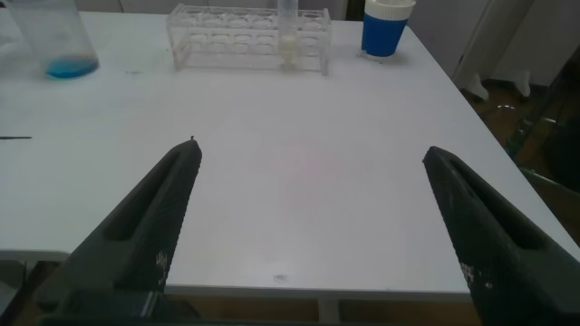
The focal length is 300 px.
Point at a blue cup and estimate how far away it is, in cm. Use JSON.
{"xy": [387, 13], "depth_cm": 44.6}
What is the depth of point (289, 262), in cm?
23.8
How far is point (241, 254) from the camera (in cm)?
24.2
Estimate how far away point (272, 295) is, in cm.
22.6
